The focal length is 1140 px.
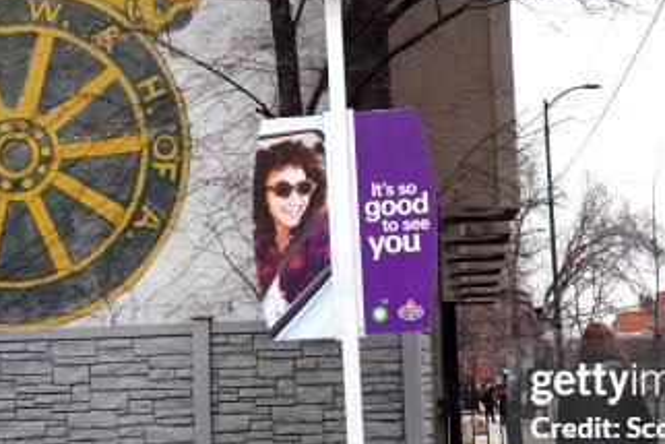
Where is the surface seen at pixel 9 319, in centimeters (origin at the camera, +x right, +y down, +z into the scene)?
(-296, 90, 1058)

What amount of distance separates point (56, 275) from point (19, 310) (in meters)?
0.47

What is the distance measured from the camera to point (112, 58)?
35.6 feet

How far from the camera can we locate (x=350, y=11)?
10058 mm

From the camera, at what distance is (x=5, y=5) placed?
1097 cm

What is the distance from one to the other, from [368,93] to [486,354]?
86.5ft

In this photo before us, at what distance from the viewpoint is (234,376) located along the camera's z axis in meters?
9.58

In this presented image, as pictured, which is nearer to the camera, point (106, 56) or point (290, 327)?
point (290, 327)

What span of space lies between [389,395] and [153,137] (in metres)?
3.34

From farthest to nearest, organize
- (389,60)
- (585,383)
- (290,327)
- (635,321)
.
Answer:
(635,321)
(389,60)
(290,327)
(585,383)

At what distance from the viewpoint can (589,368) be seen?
6869 millimetres

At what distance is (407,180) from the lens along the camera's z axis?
8.40m

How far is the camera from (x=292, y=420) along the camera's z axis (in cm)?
950

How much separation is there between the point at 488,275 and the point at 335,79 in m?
6.13

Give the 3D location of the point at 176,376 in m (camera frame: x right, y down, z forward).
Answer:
(-1.32, 1.31, 9.67)

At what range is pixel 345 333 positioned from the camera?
26.4 feet

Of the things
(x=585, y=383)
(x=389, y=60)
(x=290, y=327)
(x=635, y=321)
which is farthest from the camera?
(x=635, y=321)

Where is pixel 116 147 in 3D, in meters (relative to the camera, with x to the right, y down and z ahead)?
(-2.00, -0.69, 10.71)

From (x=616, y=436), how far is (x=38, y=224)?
6147 mm

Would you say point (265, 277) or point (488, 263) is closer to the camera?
point (265, 277)

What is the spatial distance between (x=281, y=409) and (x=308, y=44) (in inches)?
136

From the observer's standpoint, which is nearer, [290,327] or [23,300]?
[290,327]

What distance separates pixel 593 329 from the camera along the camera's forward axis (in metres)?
7.05
